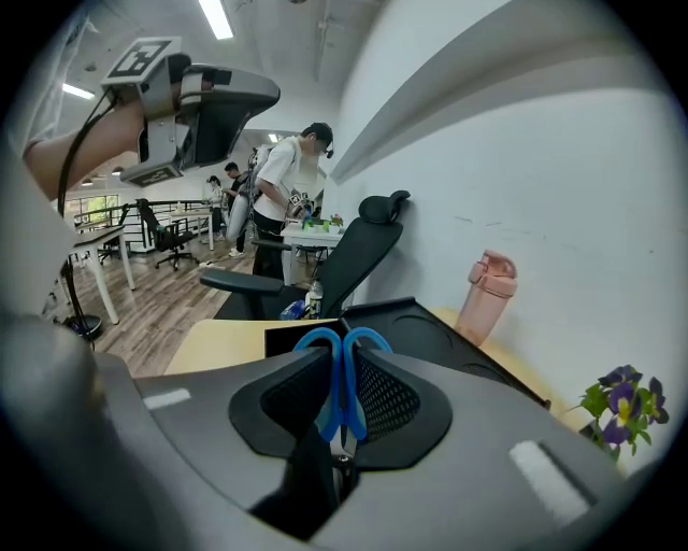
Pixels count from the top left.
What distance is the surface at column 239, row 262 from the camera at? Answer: That's 206.3 cm.
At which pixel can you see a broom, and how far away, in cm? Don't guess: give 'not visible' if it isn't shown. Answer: not visible
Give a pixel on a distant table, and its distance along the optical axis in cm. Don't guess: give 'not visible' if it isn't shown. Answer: column 309, row 235, 103.1 cm
